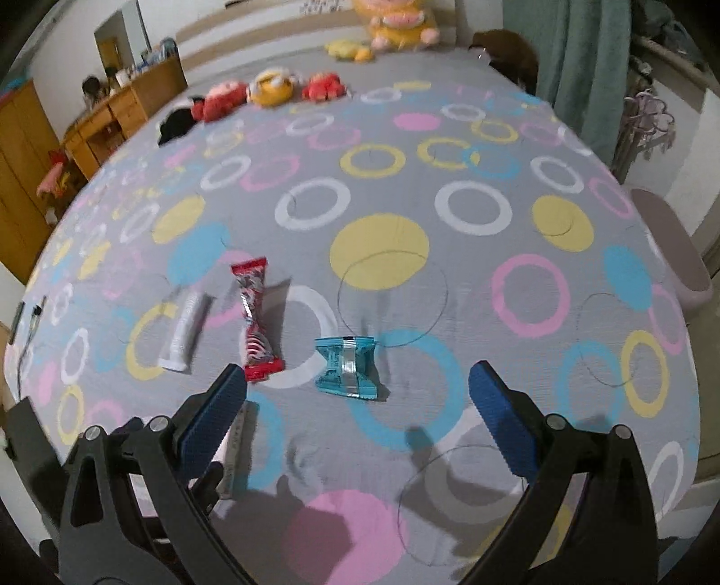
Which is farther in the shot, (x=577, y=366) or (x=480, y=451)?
(x=577, y=366)

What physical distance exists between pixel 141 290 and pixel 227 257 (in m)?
0.16

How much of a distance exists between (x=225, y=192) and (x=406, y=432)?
442 mm

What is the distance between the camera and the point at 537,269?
0.884 feet

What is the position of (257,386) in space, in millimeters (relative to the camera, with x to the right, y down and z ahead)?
(-97, 92, 237)

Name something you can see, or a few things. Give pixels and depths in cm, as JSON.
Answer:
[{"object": "silver foil sachet", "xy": [182, 331], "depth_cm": 26.2}, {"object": "red candy wrapper", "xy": [254, 322], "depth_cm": 24.5}, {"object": "blue wrapper", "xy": [349, 369], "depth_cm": 21.2}]

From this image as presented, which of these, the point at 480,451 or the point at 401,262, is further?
the point at 401,262

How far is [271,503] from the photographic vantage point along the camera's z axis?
0.17 metres

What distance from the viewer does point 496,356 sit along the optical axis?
22.8 cm

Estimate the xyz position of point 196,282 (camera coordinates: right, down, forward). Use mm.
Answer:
(-211, -9, 313)

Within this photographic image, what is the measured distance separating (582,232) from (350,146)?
39.8 cm

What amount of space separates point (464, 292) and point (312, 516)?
0.830 feet

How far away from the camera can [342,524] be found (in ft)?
0.53

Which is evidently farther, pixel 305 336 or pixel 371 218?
pixel 371 218

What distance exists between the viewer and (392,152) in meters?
0.42

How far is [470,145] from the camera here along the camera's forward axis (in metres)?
0.42

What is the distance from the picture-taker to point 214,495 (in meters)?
0.12

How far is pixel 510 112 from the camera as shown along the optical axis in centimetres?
49.7
